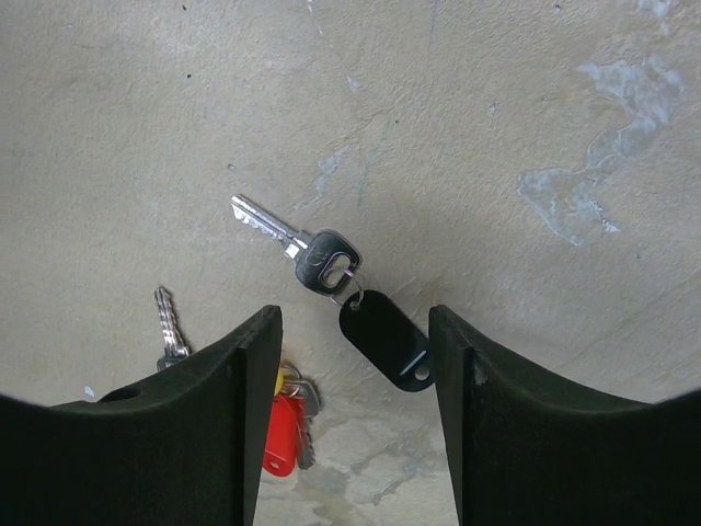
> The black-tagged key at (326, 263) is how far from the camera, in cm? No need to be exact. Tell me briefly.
The camera sees the black-tagged key at (326, 263) at a depth of 16 centimetres.
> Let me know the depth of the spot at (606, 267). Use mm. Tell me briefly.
The range from the camera to the spot at (606, 267) is 152 millimetres.
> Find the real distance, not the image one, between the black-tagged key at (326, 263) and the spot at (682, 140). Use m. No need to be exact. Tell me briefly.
As the crow flies, the black-tagged key at (326, 263) to the spot at (682, 140) is 0.12 metres.
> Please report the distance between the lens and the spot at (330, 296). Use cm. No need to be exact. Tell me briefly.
From the lens, the spot at (330, 296) is about 17 centimetres away.
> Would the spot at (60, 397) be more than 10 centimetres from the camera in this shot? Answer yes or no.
Yes
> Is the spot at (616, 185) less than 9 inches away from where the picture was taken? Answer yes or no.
Yes
